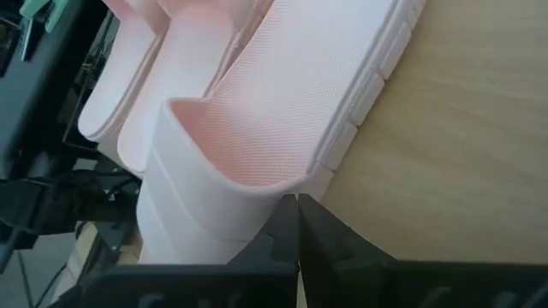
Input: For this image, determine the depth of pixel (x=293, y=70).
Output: About 14.5 centimeters
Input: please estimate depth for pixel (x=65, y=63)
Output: About 61.2 centimeters
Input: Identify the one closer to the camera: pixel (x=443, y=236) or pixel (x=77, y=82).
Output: Pixel (x=443, y=236)
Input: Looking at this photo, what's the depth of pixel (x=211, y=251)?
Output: About 12.7 centimeters
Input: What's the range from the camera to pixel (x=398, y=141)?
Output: About 13.2 centimeters
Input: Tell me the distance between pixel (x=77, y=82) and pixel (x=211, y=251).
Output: About 71.1 centimeters
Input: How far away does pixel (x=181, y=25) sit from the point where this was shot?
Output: About 21.3 centimeters
